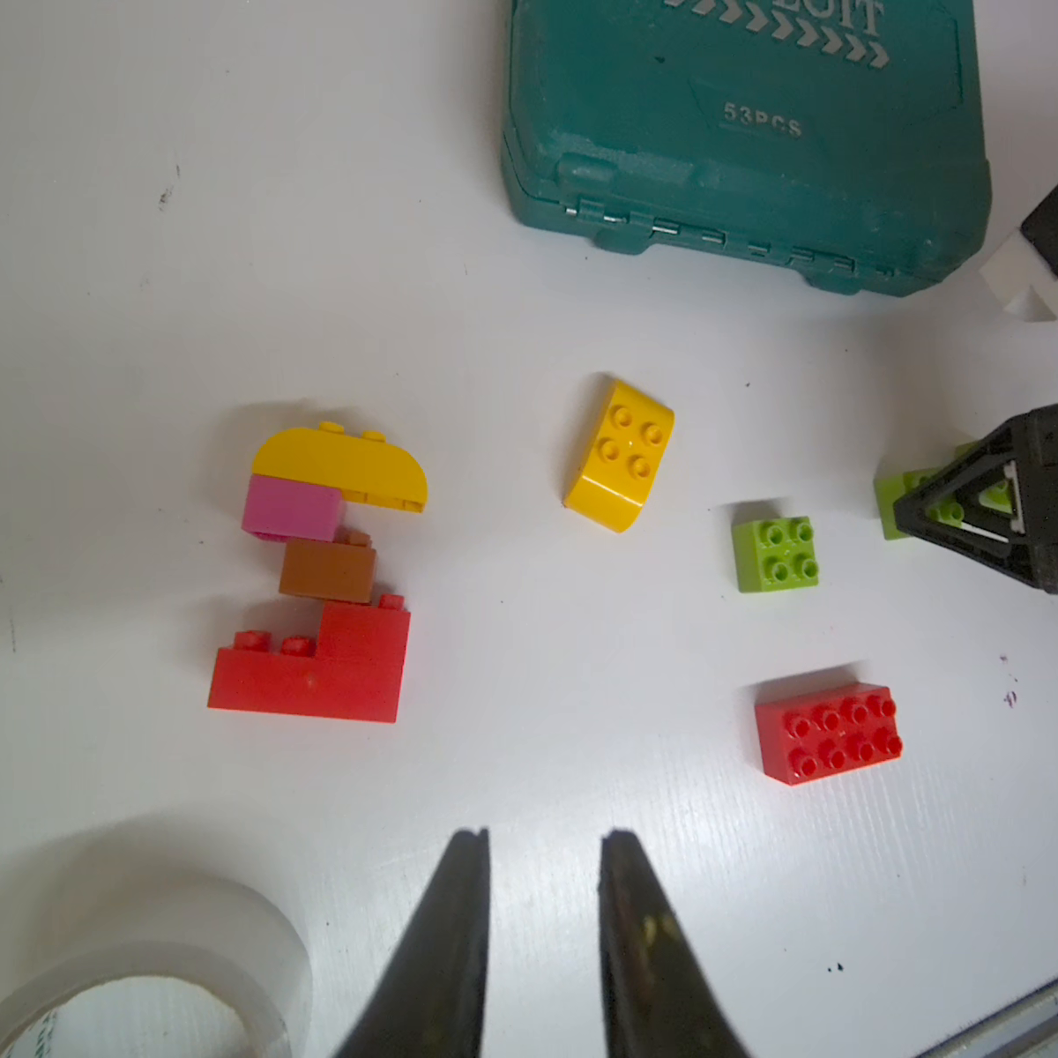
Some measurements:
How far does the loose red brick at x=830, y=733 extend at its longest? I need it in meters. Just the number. 0.066
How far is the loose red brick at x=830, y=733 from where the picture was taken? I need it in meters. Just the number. 0.271
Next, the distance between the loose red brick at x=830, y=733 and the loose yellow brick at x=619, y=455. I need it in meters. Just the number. 0.154
